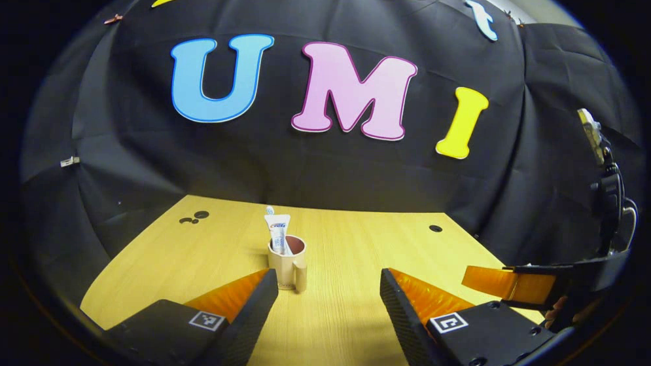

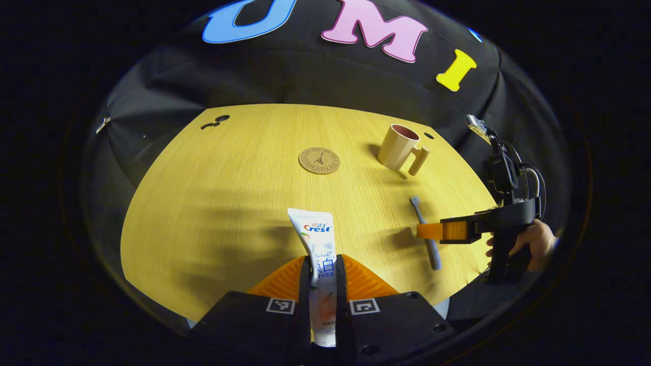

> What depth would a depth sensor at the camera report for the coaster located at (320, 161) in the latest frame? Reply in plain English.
The coaster located at (320, 161) in the latest frame appears at a camera distance of 33.6 centimetres.
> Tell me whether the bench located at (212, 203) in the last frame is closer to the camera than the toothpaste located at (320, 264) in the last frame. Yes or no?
no
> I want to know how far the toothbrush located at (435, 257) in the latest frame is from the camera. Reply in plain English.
The toothbrush located at (435, 257) in the latest frame appears at a camera distance of 21.7 centimetres.
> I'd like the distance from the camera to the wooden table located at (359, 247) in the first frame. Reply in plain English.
The wooden table located at (359, 247) in the first frame is at a depth of 55.7 centimetres.
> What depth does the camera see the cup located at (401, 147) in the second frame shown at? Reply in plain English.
The photo places the cup located at (401, 147) in the second frame shown at a depth of 32.2 centimetres.
